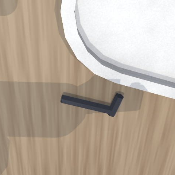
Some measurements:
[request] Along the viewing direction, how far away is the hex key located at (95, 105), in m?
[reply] 0.186 m, roughly.
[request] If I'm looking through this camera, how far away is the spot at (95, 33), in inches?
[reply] Maybe 6.2 in.
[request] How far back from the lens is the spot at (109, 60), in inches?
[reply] The camera is 6.6 in from the spot at (109, 60).
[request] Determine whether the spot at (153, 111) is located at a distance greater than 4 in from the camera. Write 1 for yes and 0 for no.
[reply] 1
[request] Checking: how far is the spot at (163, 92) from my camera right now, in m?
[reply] It's roughly 0.173 m from the lens.
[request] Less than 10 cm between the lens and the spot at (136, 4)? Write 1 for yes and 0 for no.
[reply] 0
